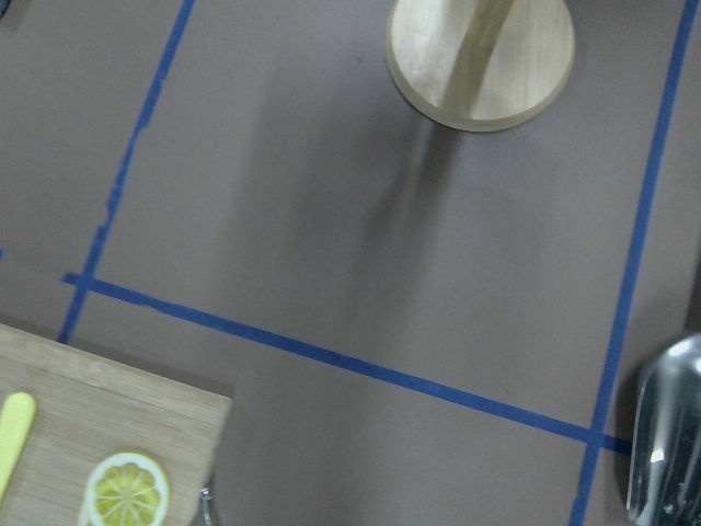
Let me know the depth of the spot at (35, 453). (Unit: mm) Around 358 mm
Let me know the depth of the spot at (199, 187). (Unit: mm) Around 400 mm
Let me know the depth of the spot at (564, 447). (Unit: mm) Around 364 mm
